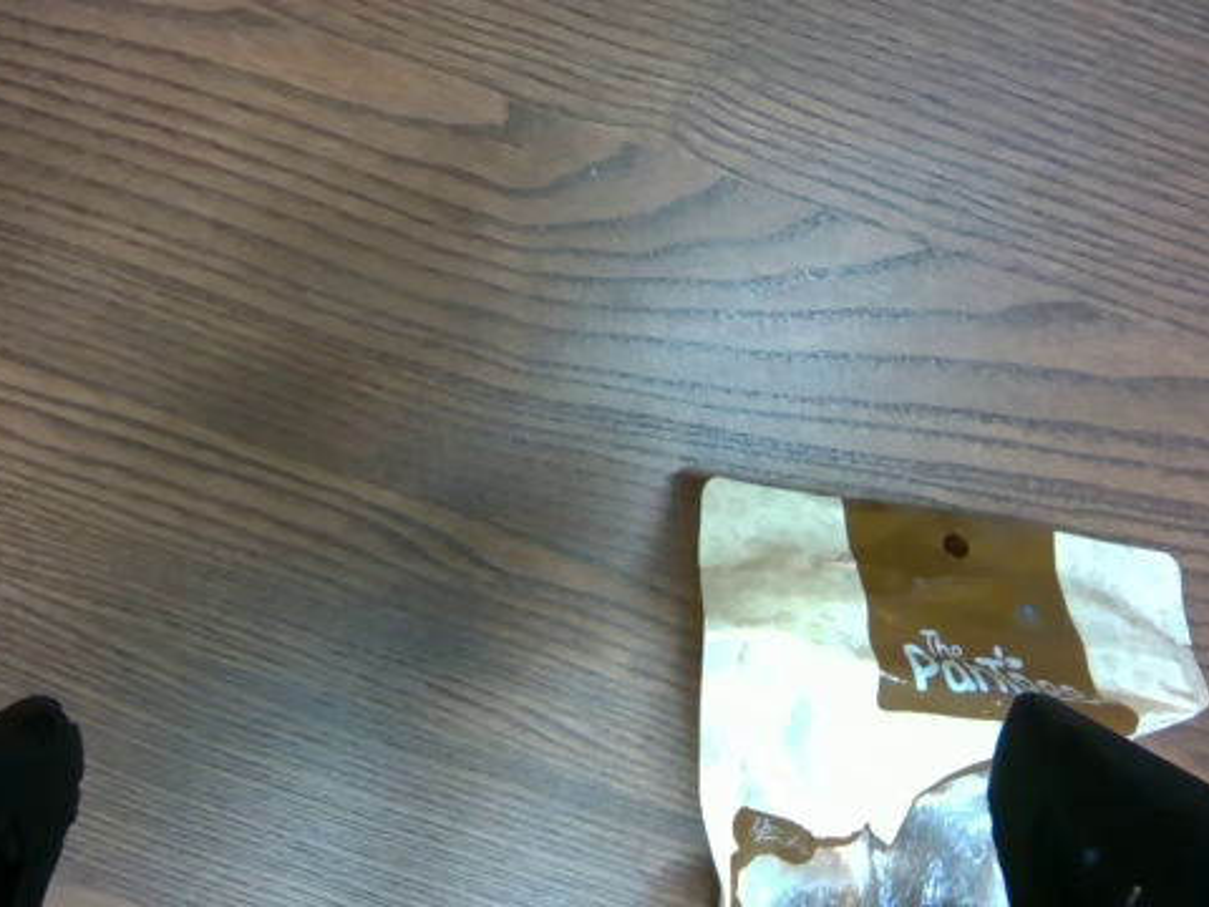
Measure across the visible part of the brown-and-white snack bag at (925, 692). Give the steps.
True size ≈ 15.1 cm
Endpoints: (703, 692), (1205, 692)
Size in pixels = 1205 - 703 = 502 px
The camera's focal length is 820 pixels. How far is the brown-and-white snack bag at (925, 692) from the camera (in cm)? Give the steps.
Distance = focal length × true size / size in pixels = 820 × 15.1 / 502 = 24.7 cm
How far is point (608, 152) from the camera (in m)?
0.244
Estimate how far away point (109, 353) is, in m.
0.253
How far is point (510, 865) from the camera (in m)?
0.270
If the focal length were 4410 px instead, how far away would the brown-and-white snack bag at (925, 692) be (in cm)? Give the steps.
Distance = focal length × true size / size in pixels = 4410 × 15.1 / 502 = 132.7 cm
